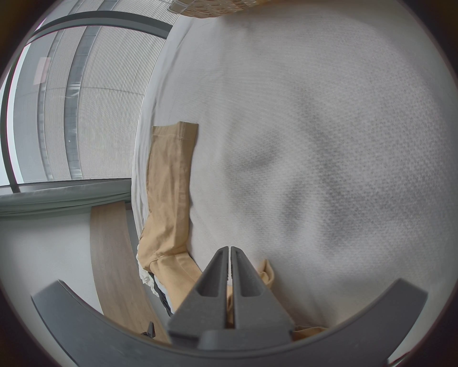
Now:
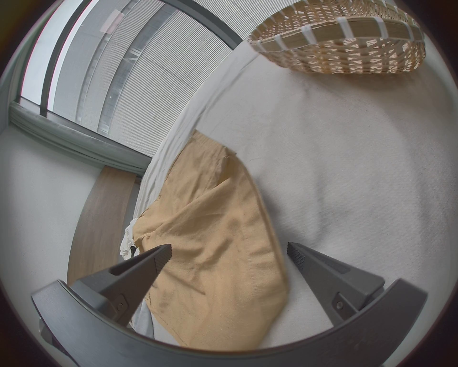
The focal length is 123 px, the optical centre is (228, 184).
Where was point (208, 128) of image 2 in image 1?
[164, 117]
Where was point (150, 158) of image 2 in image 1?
[129, 178]
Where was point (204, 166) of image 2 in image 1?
[171, 154]
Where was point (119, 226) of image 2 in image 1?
[130, 257]
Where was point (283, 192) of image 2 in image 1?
[266, 133]
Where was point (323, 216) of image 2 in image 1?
[331, 137]
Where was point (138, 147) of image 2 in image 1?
[114, 173]
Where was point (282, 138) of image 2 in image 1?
[239, 78]
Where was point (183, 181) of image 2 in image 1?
[161, 183]
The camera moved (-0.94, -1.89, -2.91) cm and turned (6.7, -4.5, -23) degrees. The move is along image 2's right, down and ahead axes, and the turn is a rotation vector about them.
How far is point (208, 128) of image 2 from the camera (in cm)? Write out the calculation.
In image 1: (164, 117)
Lens distortion: too large to triangulate
Estimated depth ≈ 28.8 cm
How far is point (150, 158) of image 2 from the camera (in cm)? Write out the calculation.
In image 1: (129, 178)
Lens distortion: too large to triangulate
Estimated depth ≈ 121.9 cm
